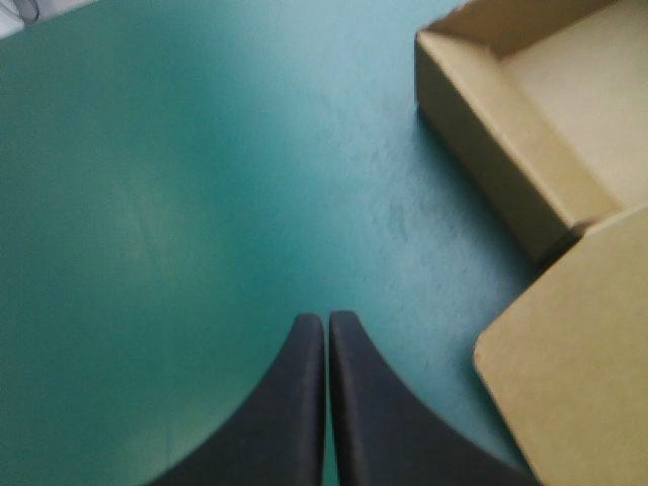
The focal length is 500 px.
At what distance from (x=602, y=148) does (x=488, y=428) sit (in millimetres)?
246

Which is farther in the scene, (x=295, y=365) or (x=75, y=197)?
(x=75, y=197)

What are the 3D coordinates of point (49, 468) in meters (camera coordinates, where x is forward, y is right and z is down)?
(0.413, -0.221, 0.205)

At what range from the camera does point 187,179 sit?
490 millimetres

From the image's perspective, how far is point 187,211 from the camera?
47.6 cm

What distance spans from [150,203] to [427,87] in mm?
280

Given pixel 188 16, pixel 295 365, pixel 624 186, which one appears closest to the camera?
pixel 295 365

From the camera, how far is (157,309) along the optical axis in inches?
17.49

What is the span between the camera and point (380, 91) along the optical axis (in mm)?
486

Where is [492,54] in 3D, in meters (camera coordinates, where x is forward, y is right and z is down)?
(0.458, 0.157, -0.149)

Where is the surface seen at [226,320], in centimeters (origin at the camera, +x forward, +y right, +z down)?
(42.8, -8.0, 8.8)

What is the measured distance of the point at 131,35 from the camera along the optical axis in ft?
1.902

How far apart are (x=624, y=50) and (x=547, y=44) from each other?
64 mm

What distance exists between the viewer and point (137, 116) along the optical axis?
0.531 metres

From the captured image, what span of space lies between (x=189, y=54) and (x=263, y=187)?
0.195 metres

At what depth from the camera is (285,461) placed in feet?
0.206

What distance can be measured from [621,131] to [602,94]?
1.48 inches

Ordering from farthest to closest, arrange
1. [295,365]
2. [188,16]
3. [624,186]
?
1. [188,16]
2. [624,186]
3. [295,365]

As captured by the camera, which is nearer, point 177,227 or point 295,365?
point 295,365

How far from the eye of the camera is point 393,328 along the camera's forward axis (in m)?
0.398

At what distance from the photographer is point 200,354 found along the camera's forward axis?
0.421 metres

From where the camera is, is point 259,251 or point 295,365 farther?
point 259,251

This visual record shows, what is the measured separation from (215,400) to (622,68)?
0.448 meters
